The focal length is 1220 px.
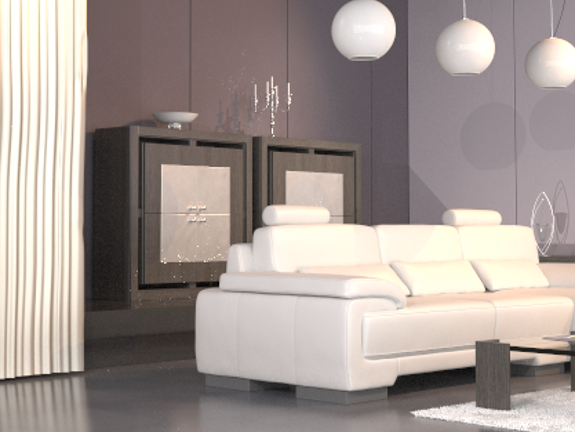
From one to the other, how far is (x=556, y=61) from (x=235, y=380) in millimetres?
2796

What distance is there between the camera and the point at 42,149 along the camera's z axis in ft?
19.7

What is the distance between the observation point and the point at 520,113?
9508 mm

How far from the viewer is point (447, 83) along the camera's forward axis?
9947mm

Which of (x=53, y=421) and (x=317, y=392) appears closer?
(x=53, y=421)

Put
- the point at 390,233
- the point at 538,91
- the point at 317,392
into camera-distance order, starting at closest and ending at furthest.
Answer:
the point at 317,392 → the point at 390,233 → the point at 538,91

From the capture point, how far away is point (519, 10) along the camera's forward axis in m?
9.51

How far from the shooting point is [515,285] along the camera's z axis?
7006 millimetres

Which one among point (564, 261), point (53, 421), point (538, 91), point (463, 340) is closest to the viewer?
point (53, 421)

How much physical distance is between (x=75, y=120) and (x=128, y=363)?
138cm

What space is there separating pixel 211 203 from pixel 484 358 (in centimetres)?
320

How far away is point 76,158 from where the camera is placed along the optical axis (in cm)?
618

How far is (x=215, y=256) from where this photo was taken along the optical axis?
7955mm

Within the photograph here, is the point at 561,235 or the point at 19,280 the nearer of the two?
the point at 19,280

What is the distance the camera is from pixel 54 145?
604 centimetres

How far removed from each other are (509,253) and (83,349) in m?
2.62

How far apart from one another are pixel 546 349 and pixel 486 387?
31cm

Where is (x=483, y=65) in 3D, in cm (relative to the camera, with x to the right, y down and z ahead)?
(102, -79, 649)

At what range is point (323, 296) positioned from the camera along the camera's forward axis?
17.5 ft

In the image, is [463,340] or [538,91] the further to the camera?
[538,91]

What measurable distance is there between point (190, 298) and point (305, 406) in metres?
2.68

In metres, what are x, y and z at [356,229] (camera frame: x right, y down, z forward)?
(0.35, 0.07, 6.31)

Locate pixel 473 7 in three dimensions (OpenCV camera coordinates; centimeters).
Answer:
(147, -165, 978)
